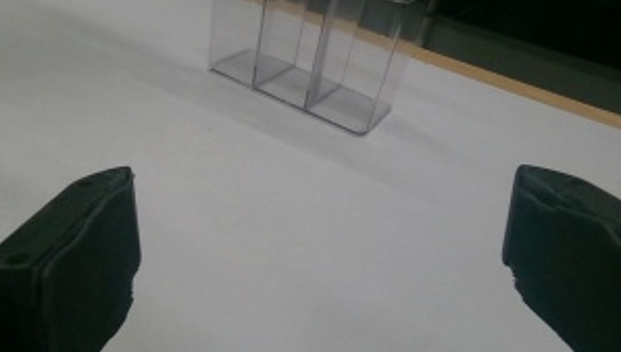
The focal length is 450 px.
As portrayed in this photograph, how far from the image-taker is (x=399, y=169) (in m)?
0.270

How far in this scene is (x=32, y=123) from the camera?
0.231 meters

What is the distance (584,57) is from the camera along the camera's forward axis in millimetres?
1609

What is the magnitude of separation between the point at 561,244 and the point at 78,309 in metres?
0.079

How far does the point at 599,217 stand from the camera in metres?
0.074

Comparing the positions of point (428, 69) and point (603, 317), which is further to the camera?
point (428, 69)

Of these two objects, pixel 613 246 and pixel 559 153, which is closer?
pixel 613 246

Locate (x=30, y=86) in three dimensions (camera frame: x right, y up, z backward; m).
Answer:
(-0.168, 0.054, -0.258)

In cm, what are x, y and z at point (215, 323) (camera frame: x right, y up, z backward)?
(-3.5, -5.4, -16.4)

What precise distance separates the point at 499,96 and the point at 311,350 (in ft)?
1.010

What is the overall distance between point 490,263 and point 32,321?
20.6cm

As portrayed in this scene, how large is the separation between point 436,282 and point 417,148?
0.112 m

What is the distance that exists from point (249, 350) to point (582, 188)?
0.119 m

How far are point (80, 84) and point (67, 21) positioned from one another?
10.6 cm

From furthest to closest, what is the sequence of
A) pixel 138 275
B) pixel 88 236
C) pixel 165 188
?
pixel 165 188
pixel 138 275
pixel 88 236

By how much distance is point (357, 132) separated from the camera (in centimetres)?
29.1

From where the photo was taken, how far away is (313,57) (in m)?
0.277

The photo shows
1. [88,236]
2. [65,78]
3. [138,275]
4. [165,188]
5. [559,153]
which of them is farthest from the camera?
[559,153]

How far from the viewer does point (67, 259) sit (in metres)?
0.064

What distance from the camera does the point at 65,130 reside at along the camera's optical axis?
0.764 feet

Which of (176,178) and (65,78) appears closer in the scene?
(176,178)

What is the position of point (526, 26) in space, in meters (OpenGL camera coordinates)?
(0.760, 0.532, -1.629)

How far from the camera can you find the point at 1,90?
0.818ft
